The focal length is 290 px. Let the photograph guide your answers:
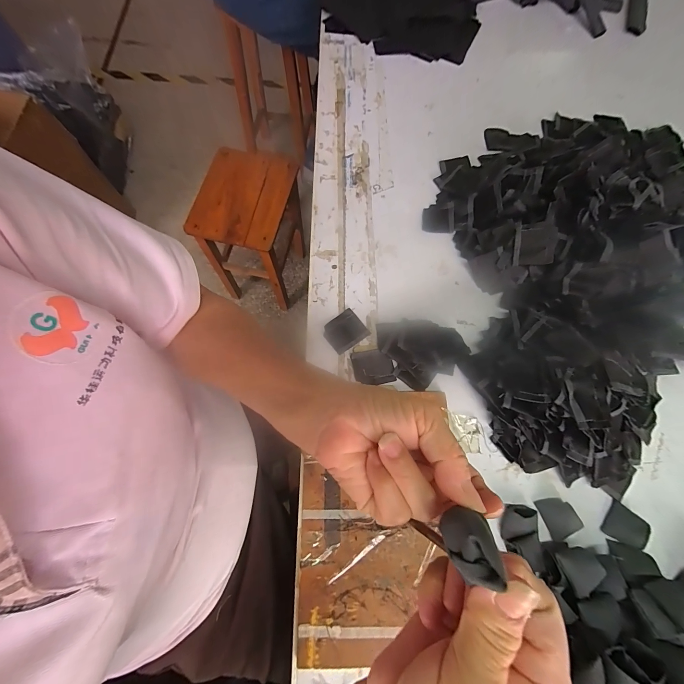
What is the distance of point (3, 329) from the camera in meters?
0.127

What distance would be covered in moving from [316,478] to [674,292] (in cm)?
52.0

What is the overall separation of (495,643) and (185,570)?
0.913 ft

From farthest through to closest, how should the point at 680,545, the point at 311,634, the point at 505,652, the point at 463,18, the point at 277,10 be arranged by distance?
the point at 277,10, the point at 463,18, the point at 680,545, the point at 311,634, the point at 505,652

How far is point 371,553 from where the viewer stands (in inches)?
12.75

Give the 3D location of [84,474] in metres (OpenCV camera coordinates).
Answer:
(-0.143, 0.074, 0.164)

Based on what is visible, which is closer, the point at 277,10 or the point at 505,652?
the point at 505,652

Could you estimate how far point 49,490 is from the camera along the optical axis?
151 millimetres

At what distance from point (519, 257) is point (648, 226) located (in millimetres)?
154

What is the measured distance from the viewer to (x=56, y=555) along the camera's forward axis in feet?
0.498

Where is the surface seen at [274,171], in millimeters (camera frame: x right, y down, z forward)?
(-204, -511, 883)

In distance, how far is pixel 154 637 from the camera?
272 millimetres

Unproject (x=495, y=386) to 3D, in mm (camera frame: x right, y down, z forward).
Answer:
(188, 55, 360)

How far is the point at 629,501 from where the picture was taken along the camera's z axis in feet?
1.178

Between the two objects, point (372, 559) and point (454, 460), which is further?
point (372, 559)

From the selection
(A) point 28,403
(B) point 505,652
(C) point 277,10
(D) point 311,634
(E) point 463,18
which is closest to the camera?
(B) point 505,652

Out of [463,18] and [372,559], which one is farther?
[463,18]

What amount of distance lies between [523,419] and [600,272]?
21.9 cm

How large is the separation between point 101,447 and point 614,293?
0.558 m

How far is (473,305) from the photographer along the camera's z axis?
1.423 feet

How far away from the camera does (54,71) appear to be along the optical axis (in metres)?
1.273

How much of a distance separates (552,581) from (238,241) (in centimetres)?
89.3

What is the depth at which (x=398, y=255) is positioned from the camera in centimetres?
45.5
